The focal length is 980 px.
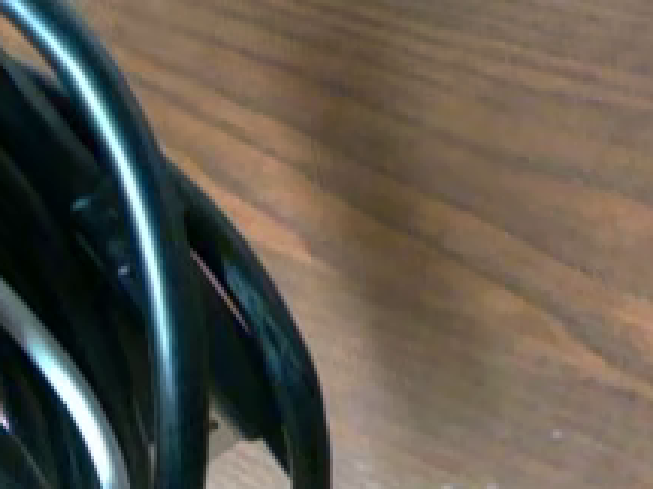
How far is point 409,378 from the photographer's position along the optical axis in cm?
29.1

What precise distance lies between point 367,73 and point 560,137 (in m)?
0.067

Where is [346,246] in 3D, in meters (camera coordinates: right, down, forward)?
(0.005, 0.000, 0.312)

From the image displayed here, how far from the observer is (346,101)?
0.331 metres

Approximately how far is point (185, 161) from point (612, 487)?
6.77 inches

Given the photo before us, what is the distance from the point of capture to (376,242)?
309 mm

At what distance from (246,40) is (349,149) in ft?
0.204

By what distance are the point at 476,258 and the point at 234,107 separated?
0.338 feet

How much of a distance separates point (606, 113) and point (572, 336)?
0.227 feet

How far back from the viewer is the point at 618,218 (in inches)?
11.43

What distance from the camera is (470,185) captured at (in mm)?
307

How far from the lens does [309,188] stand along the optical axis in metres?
0.324

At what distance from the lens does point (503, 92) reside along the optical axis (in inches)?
12.41

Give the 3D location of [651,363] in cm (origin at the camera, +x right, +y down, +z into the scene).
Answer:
(8.5, 3.2, 27.4)

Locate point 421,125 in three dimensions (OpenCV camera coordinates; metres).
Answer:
(0.029, -0.038, 0.320)

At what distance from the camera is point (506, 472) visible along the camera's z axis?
27.5 cm

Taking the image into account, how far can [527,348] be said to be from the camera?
0.934 ft
